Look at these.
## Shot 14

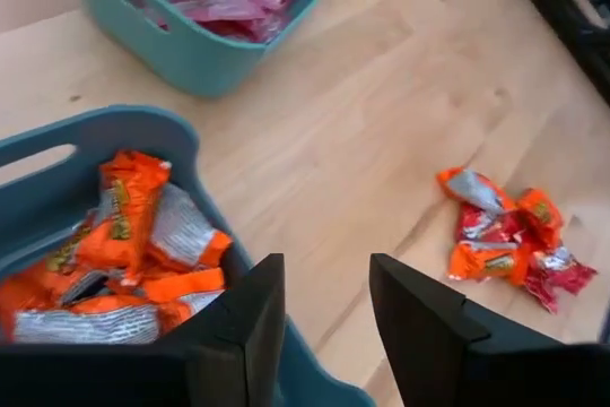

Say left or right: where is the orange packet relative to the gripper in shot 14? left
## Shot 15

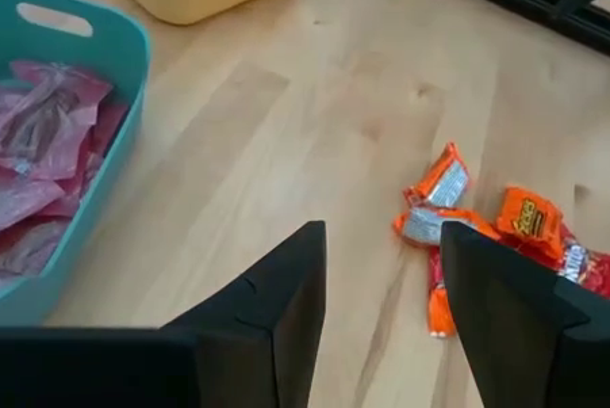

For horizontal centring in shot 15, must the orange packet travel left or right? left
